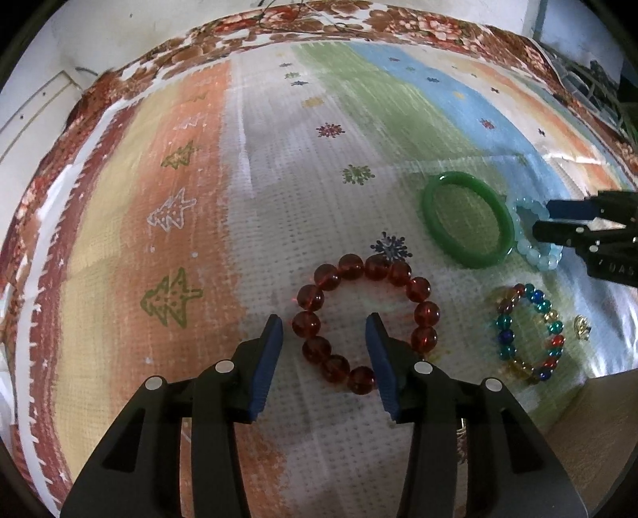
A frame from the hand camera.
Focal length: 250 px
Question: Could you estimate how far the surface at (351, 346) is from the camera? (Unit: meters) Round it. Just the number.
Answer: 0.11

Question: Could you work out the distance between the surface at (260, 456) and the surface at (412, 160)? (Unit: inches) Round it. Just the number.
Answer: 8

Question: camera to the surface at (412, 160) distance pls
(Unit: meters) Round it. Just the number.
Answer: 0.17

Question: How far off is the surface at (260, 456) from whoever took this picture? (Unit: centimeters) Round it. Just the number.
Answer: 8

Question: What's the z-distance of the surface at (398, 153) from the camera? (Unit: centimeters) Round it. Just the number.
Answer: 17

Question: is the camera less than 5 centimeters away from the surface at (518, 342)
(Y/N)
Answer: N

